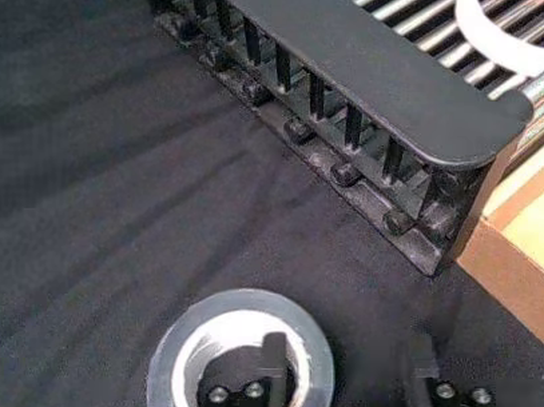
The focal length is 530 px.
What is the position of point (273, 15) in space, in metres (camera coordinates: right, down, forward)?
(0.001, -0.060, 0.167)

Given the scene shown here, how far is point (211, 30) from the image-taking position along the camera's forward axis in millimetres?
267

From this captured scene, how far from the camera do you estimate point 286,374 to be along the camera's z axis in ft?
0.544

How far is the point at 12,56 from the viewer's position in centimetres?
29.6

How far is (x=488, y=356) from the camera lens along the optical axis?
0.618 ft

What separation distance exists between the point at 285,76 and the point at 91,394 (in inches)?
5.87

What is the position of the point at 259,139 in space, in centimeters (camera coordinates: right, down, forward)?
(-0.5, -3.1, 25.3)

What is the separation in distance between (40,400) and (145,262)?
61 mm

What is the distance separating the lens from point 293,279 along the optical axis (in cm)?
21.2

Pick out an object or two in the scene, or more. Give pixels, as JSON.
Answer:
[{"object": "silver tape", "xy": [243, 374]}]

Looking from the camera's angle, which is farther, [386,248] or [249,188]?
[249,188]

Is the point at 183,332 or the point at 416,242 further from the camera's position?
the point at 416,242

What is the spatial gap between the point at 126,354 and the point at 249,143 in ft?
0.351

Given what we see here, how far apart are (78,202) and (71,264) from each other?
3.1cm

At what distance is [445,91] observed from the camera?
14.4cm

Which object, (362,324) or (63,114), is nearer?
(362,324)

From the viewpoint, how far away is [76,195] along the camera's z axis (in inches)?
9.53

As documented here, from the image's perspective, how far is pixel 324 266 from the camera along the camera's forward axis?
0.214 metres
